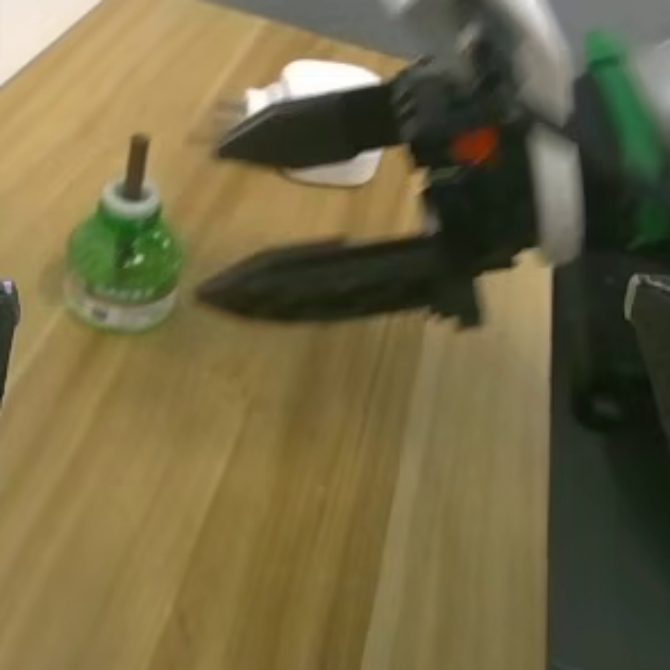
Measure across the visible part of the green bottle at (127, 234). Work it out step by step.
Real size: about 7.8 cm
Opposite edges: (114, 331), (142, 135)
Size in pixels = sqrt((142 - 114)^2 + (331 - 135)^2) = 198 px
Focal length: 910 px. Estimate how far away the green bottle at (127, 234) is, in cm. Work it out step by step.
Distance from the camera = focal length * real size / size in pixels = 910 * 7.8 / 198 = 35.8 cm
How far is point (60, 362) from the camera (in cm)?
34.0
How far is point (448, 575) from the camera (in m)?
0.296
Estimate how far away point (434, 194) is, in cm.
26.9
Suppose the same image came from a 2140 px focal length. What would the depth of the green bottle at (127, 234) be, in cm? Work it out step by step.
Distance from the camera = focal length * real size / size in pixels = 2140 * 7.8 / 198 = 84.3 cm
